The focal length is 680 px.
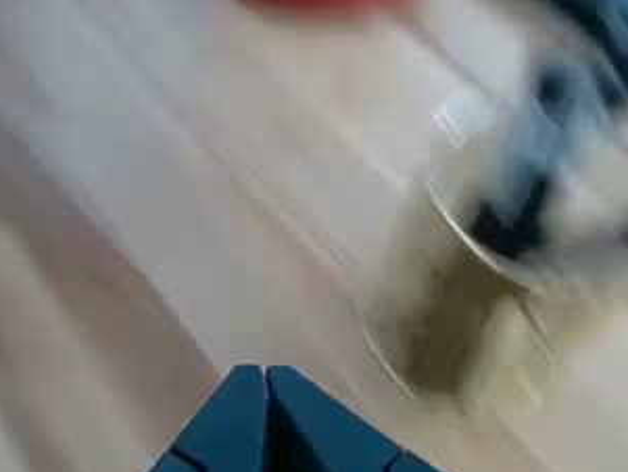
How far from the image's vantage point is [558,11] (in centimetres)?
47.2

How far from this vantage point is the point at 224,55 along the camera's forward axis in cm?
40.9

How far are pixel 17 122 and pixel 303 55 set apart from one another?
173 mm

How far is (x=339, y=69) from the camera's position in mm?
414

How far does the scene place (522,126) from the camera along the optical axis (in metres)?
0.243

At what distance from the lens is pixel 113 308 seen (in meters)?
0.296

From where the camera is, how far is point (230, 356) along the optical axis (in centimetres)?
29.0

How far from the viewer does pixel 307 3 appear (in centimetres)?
43.6

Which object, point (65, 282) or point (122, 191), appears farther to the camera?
point (122, 191)

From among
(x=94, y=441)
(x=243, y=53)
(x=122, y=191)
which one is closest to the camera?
(x=94, y=441)

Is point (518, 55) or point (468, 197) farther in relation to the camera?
point (518, 55)

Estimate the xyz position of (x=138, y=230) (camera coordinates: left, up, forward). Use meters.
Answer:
(0.086, 0.003, 0.323)

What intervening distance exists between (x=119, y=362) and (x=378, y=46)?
25.7 cm

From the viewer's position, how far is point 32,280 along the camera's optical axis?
0.297 metres

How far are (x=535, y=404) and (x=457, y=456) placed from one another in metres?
0.044

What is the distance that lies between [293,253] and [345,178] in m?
0.057

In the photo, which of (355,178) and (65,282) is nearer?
(65,282)

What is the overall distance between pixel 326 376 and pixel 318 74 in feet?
0.638

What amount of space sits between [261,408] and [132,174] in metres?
0.278

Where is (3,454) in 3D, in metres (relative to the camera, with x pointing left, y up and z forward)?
(0.123, -0.087, 0.249)

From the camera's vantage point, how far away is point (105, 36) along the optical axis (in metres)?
0.407

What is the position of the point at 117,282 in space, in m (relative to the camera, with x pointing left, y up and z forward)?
(0.091, -0.022, 0.304)

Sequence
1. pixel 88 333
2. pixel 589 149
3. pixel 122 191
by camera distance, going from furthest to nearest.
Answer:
pixel 122 191 → pixel 88 333 → pixel 589 149
